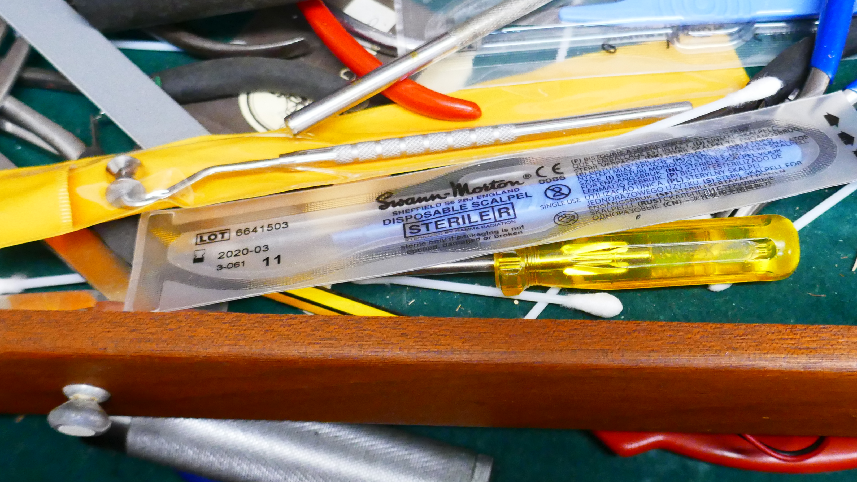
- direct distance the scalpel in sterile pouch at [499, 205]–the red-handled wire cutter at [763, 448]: 93 millimeters
